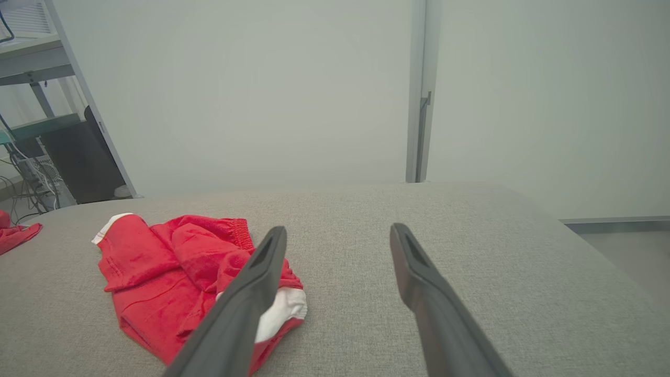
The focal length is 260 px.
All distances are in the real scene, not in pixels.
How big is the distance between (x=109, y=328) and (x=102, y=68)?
0.859 meters

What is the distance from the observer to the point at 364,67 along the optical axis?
69.4 cm

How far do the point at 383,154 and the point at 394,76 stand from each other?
0.712 ft

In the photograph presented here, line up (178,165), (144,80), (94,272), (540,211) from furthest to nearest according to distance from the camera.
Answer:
(178,165) → (144,80) → (540,211) → (94,272)

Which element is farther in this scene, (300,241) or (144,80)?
(144,80)

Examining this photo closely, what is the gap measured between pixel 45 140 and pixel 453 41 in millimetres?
1835

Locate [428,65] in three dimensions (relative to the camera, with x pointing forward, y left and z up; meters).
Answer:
(0.681, -0.251, 0.384)

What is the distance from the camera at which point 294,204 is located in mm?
461

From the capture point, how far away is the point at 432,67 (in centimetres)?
68.2

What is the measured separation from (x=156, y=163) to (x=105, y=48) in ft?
1.151

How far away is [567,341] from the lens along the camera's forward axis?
215mm

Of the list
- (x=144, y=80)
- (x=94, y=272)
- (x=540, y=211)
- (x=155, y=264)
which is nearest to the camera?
(x=155, y=264)

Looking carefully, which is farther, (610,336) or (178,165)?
(178,165)

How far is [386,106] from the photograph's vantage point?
2.419 feet

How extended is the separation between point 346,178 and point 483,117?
0.437 metres

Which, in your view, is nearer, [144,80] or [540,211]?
[540,211]

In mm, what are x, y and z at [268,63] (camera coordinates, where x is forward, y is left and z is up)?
(705, 181, 402)

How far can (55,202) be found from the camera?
1330mm

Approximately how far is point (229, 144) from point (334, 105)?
14.08 inches

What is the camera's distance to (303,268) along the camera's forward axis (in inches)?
12.13

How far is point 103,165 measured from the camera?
1585mm

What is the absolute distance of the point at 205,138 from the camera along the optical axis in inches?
32.38

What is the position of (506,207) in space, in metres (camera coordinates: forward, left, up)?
(0.423, -0.285, 0.004)
